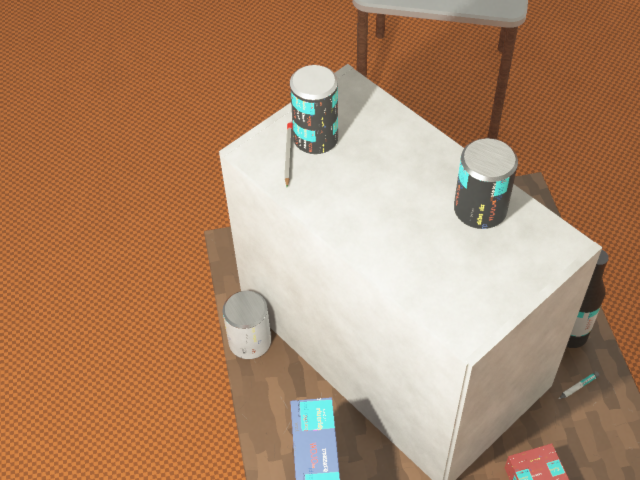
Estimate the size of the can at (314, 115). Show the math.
True size ≈ 13.1 cm
Endpoints: (314, 65), (314, 154)
Size in pixels = 154 - 65 = 89 px
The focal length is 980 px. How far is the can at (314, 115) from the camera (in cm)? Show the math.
Depth = focal length × true size / size in pixels = 980 × 13.1 / 89 = 144.2 cm
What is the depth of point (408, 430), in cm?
149.5
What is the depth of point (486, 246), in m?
1.318
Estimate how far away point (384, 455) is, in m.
1.567
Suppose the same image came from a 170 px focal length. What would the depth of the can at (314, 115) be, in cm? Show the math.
Depth = focal length × true size / size in pixels = 170 × 13.1 / 89 = 25.0 cm
